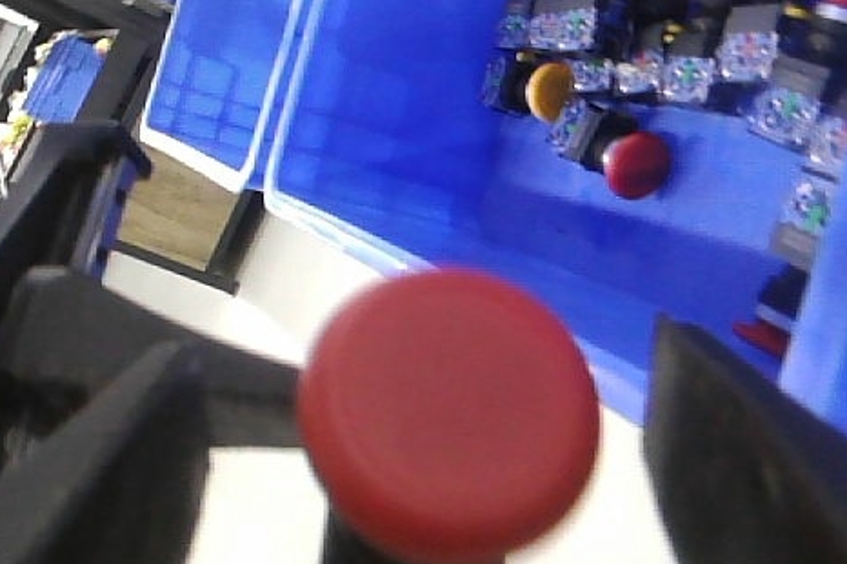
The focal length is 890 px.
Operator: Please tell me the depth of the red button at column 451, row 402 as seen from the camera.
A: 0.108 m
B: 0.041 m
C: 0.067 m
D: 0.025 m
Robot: A
